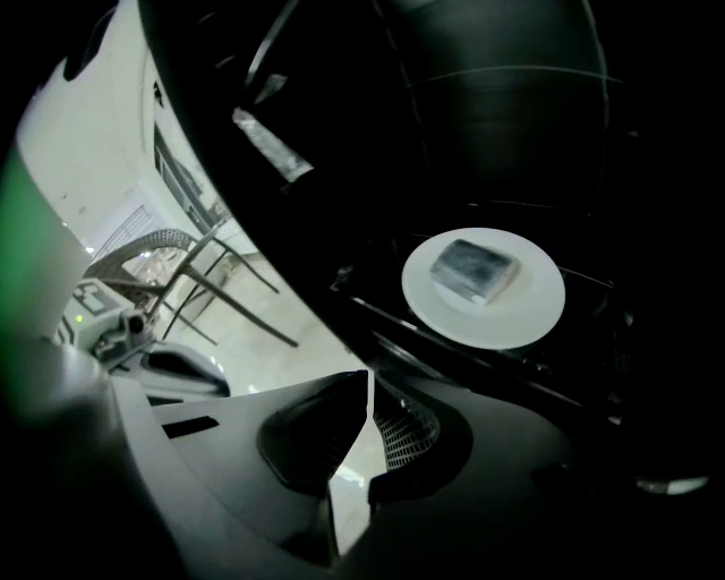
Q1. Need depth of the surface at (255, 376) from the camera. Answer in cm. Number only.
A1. 47.6

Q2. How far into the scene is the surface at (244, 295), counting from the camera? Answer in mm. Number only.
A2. 907

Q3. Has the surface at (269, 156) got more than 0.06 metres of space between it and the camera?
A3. Yes

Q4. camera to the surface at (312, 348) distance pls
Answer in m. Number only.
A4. 0.481

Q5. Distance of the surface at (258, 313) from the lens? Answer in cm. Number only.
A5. 71.4

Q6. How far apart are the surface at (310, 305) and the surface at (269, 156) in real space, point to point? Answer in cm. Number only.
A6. 15.5

